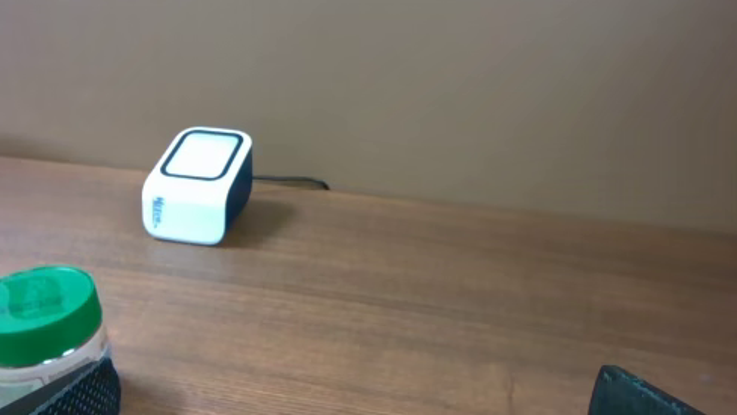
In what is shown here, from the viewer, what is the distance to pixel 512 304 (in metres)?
0.446

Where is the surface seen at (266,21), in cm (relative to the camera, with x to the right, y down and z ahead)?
(-11.9, -21.7, 56.7)

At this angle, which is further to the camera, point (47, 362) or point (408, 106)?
point (408, 106)

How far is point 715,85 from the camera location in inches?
21.24

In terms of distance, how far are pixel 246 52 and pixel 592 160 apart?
43.5 centimetres

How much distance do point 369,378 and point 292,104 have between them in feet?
1.220

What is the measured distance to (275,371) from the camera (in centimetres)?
34.9

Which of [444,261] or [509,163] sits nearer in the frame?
[444,261]

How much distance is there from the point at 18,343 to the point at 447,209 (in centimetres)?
47.0

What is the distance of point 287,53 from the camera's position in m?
0.580

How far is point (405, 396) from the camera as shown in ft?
1.106

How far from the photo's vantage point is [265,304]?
0.420 meters

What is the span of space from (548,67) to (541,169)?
123 millimetres

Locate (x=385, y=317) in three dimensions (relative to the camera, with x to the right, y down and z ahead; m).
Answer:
(0.014, 0.093, 0.414)

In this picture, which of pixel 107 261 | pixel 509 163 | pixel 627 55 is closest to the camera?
pixel 107 261

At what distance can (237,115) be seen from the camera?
0.623 metres

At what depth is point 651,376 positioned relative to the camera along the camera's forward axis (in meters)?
0.372

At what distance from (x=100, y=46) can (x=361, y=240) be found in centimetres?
41.4

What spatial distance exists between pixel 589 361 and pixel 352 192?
35.8 centimetres

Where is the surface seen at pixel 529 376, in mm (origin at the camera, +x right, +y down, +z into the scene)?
(118, 125, 363)

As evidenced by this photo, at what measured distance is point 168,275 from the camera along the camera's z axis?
17.62 inches

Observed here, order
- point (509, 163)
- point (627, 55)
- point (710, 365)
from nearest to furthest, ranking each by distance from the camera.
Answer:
point (710, 365)
point (627, 55)
point (509, 163)
